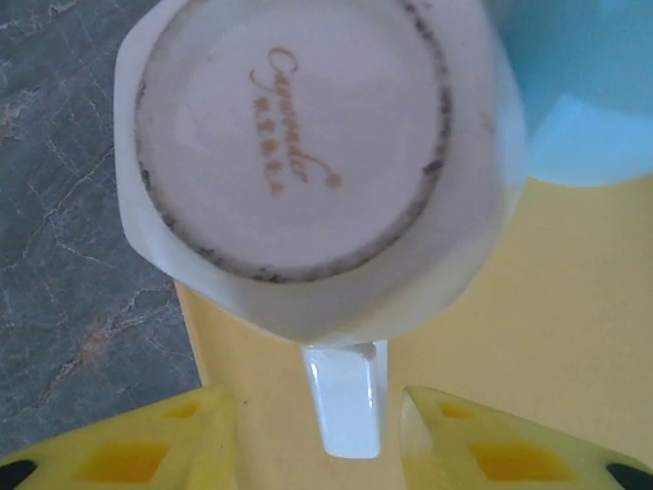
1. how much distance between gripper fingers and the white mug at (320,117)
Answer in cm.
Close to 5.5 centimetres.
2. to reach the light blue mug at (603,5) do the jaws go right? Answer yes or no.
yes
3. Figure out whether the yellow tray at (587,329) lies left or right of the hand.
Right, I think.
4. Please estimate how far the yellow tray lies ahead of the gripper tips along its pointing axis. Answer in cm.
6.3 centimetres in the pointing direction.
